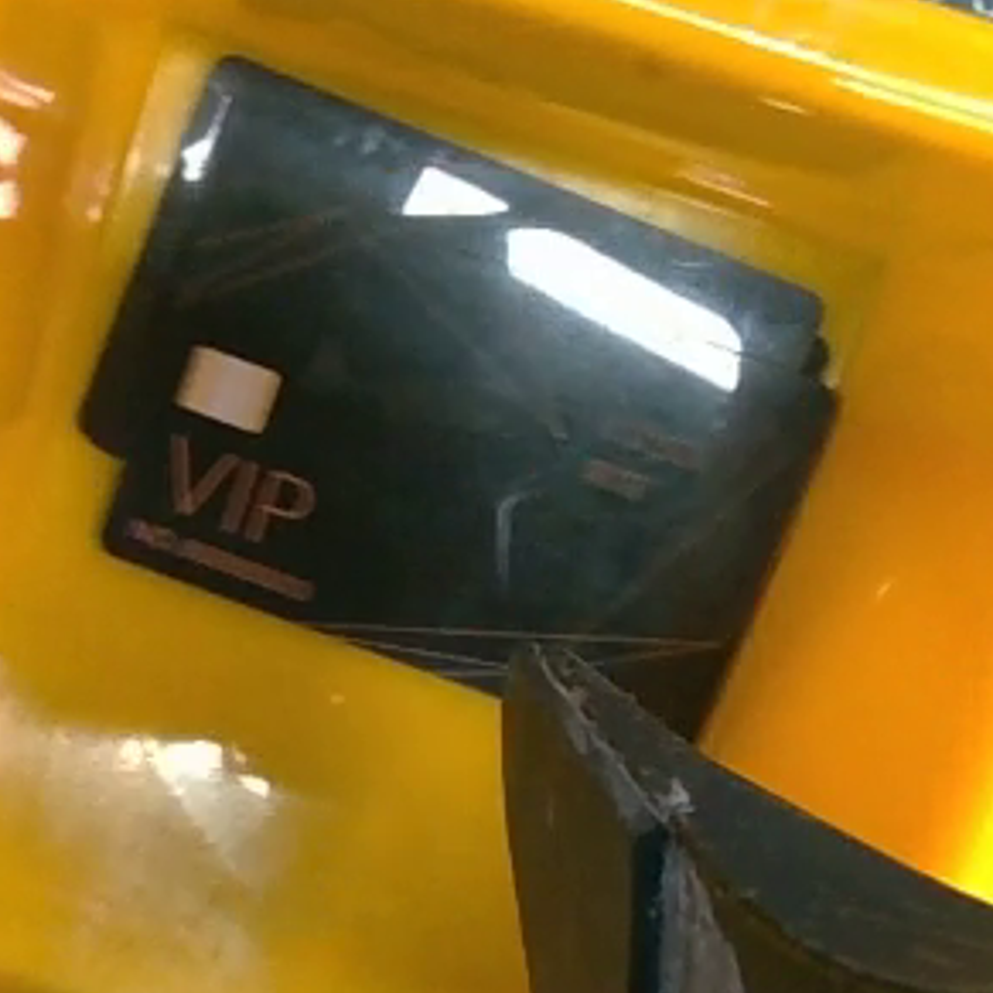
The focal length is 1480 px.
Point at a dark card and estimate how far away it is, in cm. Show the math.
Location: (455, 411)
Edge pixels: (130, 289), (775, 542)
Size in pixels = √((775 - 130)² + (542 - 289)²) = 693 px
True size ≈ 9.1 cm
Depth = focal length × true size / size in pixels = 1480 × 9.1 / 693 = 19.4 cm
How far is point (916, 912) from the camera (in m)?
0.078
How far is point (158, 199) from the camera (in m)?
0.193
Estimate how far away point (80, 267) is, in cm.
19.1
